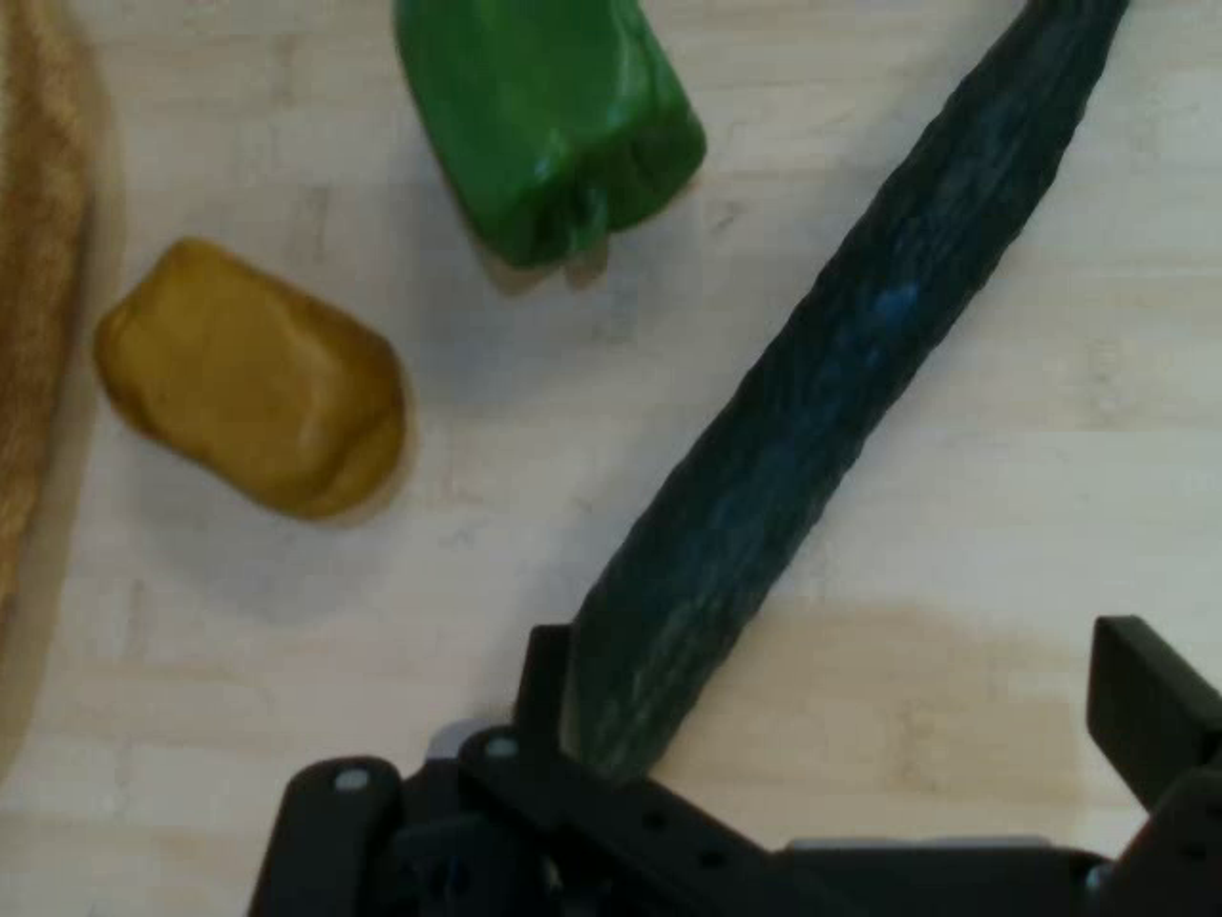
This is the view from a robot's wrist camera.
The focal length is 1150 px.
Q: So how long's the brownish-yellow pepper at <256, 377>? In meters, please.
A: I'd put the brownish-yellow pepper at <256, 377> at 0.088 meters.
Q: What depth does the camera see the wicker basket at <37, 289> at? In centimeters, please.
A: Roughly 35.6 centimeters from the viewpoint.
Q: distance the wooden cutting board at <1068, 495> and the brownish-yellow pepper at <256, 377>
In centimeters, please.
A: That's roughly 22.0 centimeters.
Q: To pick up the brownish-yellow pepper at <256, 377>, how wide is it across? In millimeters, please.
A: It measures about 55 millimeters.
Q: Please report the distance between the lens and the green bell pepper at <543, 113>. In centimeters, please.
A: I'd say 28.1 centimeters.
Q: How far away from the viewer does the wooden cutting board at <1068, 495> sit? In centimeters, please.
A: The wooden cutting board at <1068, 495> sits about 31.4 centimeters away.
